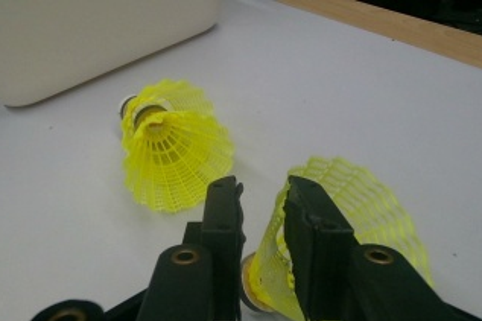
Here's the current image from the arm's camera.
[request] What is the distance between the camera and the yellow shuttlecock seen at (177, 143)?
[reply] It's 22.0 centimeters away.
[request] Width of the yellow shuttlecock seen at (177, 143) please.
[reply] It measures about 6.3 centimeters.
